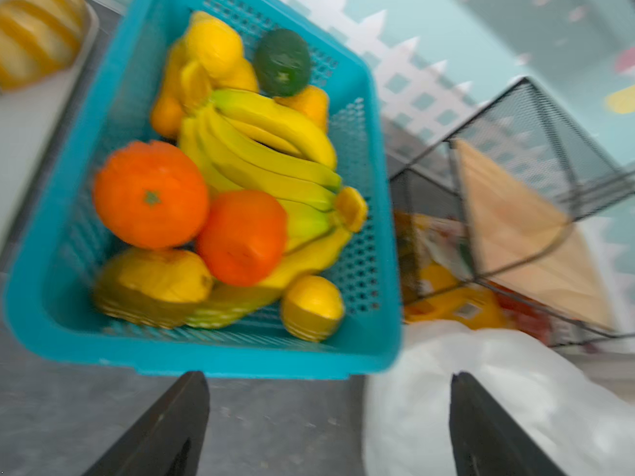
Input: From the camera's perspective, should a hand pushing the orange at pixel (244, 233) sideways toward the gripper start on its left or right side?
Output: left
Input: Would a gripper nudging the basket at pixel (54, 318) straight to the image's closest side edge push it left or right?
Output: left
